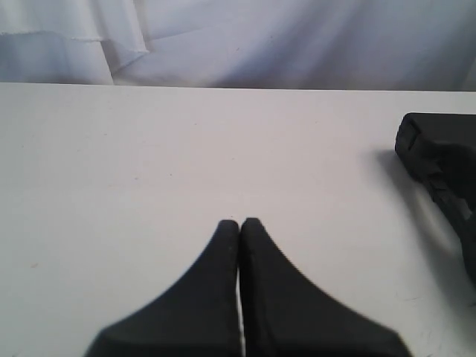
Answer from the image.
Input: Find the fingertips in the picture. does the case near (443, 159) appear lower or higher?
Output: higher
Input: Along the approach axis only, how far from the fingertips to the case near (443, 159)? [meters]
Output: approximately 0.284 meters
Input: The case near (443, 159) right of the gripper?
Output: yes
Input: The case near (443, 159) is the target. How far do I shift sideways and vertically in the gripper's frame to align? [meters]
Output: right: 0.228 meters; down: 0.069 meters
